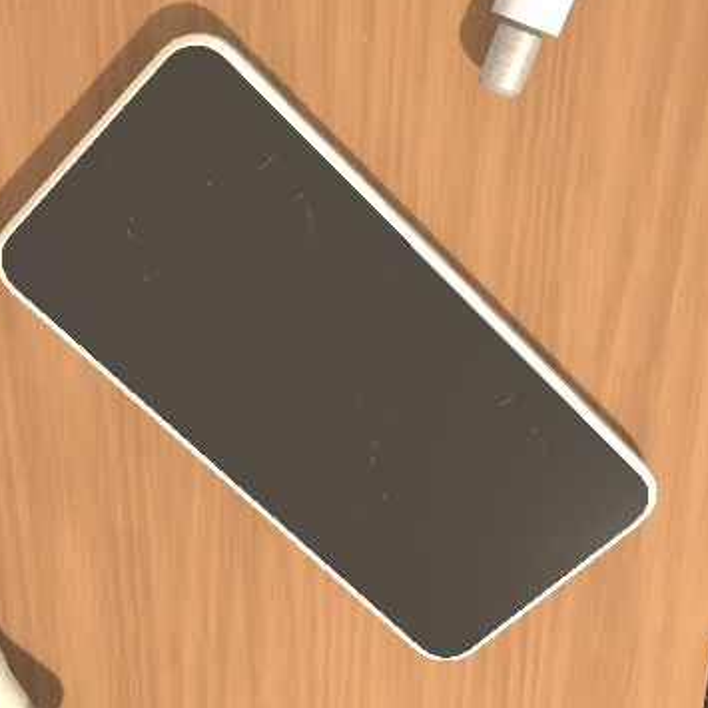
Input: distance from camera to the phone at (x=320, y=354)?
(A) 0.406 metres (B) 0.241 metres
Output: (B)
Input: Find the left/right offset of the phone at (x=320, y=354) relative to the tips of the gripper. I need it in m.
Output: Left by 0.007 metres
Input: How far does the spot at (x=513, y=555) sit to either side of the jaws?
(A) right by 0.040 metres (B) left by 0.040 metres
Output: (A)
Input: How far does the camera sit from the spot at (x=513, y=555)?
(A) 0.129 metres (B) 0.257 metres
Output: (B)
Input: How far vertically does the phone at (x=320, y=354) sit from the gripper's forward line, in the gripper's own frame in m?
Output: Up by 0.010 metres
